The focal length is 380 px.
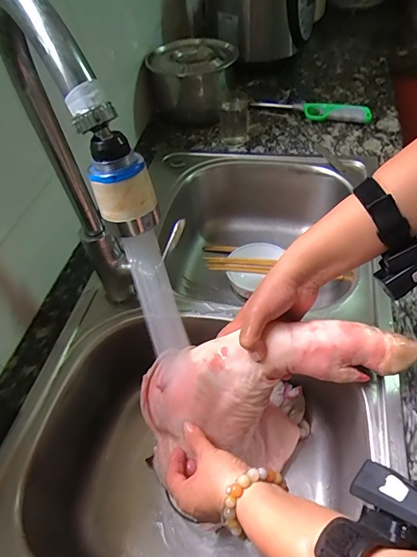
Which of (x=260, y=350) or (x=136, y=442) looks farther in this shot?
(x=136, y=442)

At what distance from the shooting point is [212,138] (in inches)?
32.22

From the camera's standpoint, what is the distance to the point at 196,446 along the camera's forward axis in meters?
0.365

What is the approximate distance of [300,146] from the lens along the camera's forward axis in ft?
2.557

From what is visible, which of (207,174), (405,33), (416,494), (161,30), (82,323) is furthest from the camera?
(405,33)

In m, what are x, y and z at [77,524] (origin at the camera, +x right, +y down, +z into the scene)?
(-0.166, 0.312, 0.452)

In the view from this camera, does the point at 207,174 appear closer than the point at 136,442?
No

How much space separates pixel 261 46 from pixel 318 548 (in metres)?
1.020

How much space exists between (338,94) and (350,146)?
8.49 inches

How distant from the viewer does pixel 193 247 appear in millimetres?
796

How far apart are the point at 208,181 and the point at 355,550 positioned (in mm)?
645

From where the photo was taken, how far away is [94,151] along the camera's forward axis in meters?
0.238

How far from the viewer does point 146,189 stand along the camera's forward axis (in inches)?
10.10

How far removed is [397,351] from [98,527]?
0.425 metres

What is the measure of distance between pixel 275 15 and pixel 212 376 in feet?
2.877

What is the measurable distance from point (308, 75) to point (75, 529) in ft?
3.504

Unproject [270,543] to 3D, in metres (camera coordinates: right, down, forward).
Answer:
(0.046, 0.196, 0.261)

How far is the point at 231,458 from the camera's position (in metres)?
0.336

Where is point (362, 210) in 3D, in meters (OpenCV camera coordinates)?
(0.144, -0.062, 0.359)

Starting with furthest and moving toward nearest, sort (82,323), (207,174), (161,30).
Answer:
(161,30) > (207,174) > (82,323)

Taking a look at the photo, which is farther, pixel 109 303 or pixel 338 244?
pixel 109 303

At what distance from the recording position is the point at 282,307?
387 millimetres

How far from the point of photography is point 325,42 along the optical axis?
1.161 meters
